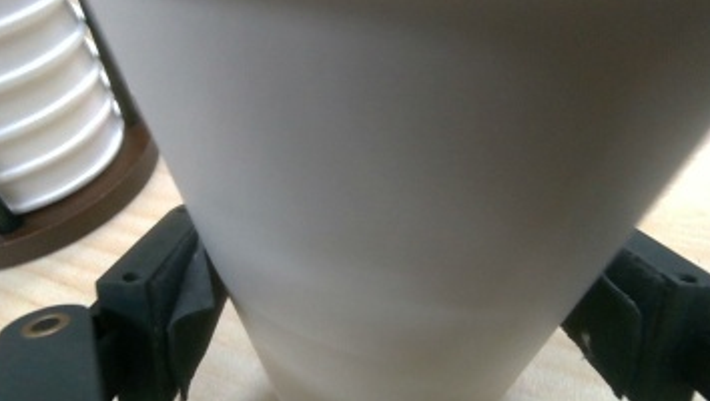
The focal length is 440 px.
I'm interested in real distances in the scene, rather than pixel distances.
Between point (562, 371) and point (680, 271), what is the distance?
0.060 m

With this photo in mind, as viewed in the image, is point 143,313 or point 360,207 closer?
point 360,207

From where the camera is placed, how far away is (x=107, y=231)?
0.506 ft

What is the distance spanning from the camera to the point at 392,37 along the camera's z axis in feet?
0.094

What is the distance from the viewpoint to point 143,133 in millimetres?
175

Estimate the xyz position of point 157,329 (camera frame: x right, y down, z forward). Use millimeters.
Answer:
(-28, 18, 61)

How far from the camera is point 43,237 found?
0.141 metres

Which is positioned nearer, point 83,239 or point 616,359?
point 616,359

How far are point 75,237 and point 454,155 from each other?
15.7cm

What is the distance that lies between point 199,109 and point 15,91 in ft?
0.402

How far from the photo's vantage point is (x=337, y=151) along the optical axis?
0.114 ft

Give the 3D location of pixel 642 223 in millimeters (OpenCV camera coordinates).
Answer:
(97, 8, 149)

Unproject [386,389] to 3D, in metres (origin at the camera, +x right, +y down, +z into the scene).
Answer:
(0.005, 0.029, 0.068)

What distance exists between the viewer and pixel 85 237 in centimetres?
15.2

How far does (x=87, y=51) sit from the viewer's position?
0.488ft

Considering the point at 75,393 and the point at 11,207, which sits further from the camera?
the point at 11,207

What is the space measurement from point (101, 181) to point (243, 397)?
9.6 cm

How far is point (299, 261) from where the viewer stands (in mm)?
47

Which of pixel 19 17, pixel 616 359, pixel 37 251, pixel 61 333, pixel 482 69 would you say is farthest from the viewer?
pixel 37 251

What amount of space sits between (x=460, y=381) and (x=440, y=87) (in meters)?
0.054

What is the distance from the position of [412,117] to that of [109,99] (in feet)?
0.549

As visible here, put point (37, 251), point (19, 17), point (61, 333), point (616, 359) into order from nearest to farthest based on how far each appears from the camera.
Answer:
1. point (61, 333)
2. point (616, 359)
3. point (19, 17)
4. point (37, 251)

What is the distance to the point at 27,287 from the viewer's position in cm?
13.9
